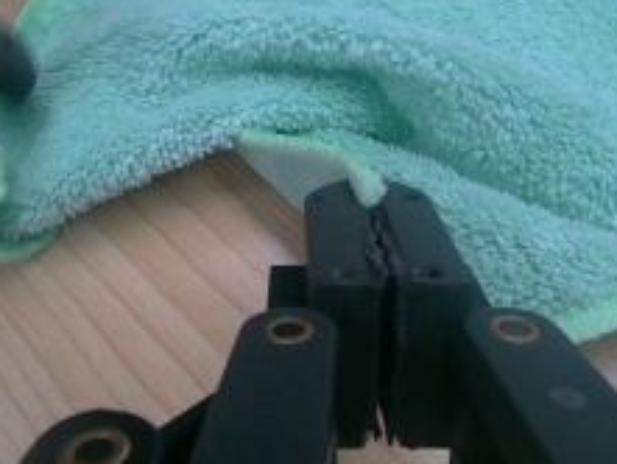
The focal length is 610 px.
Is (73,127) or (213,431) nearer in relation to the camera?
(213,431)

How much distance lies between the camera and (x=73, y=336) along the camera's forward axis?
0.524 ft

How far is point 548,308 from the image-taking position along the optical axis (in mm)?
127

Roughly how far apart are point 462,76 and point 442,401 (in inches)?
3.70

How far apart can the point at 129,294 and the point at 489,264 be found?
9.2cm

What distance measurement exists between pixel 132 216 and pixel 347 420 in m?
0.110

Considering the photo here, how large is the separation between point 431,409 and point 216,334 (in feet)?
0.271

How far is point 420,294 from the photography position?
8.0 centimetres

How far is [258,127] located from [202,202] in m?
0.027

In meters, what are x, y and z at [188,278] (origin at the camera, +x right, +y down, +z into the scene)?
(-0.032, 0.012, 0.163)

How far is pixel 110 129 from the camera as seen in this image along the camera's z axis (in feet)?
0.556

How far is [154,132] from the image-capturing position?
0.165 metres

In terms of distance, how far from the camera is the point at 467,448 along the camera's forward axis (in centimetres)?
7.8

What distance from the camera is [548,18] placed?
0.179 metres

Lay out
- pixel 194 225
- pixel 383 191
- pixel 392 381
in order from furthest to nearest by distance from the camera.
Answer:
pixel 194 225 → pixel 383 191 → pixel 392 381

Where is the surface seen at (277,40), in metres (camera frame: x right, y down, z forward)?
(-0.009, -0.053, 0.165)

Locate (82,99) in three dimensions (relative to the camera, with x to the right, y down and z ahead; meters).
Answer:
(-0.067, -0.039, 0.178)

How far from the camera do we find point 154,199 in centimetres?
17.4

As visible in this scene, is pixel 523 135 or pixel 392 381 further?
pixel 523 135

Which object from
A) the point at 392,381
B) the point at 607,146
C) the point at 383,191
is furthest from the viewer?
the point at 607,146

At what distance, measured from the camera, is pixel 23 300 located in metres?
0.166

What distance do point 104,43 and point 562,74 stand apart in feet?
0.442

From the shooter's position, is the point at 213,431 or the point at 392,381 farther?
the point at 392,381
